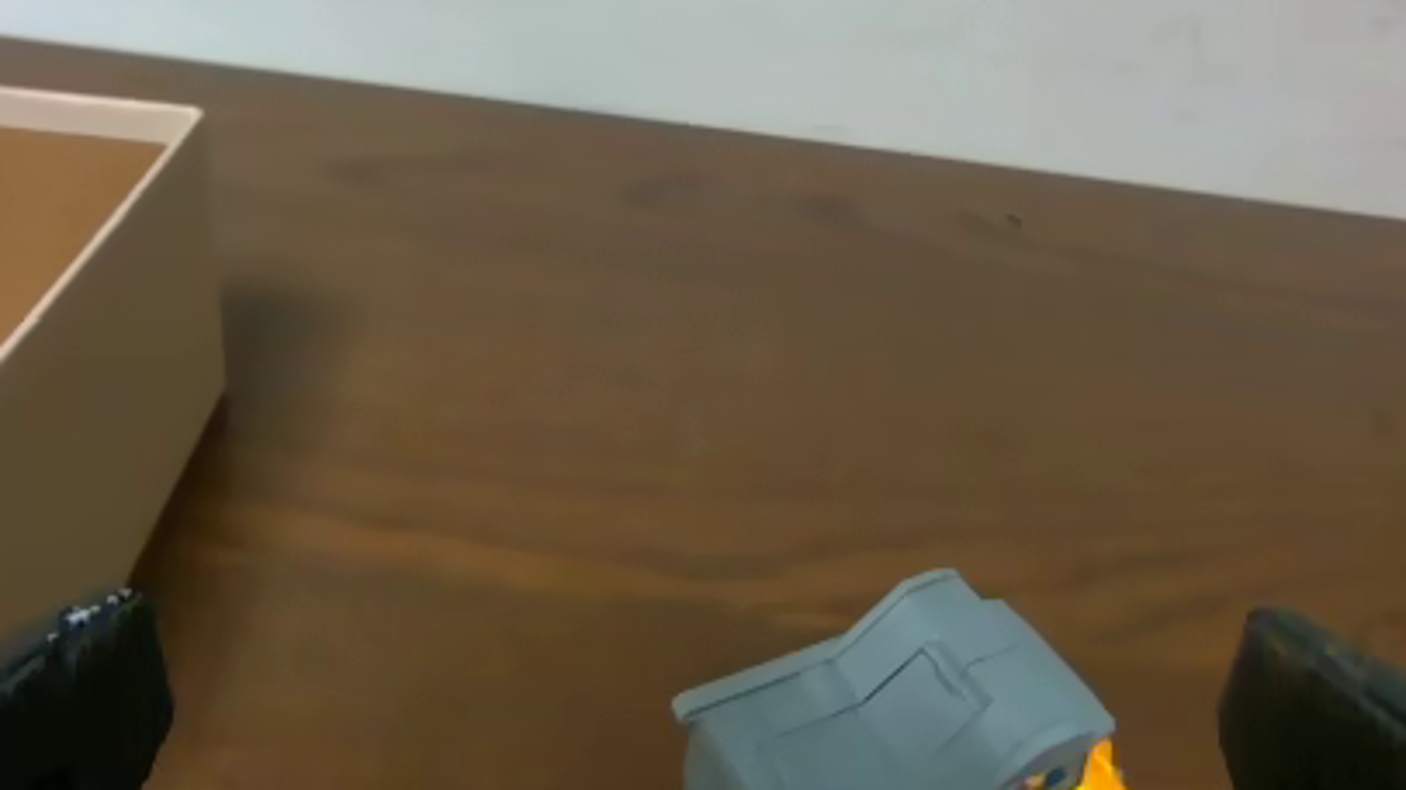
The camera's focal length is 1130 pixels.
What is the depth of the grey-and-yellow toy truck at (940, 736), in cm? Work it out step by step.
True size ≈ 8.2 cm
Endpoints: (687, 736), (1113, 736)
Size in the image = 1113 - 687 = 426 px
Depth = focal length · true size / size in the image = 1130 · 8.2 / 426 = 21.8 cm
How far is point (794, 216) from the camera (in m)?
0.544
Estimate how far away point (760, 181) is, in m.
0.574
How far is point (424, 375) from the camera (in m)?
0.402
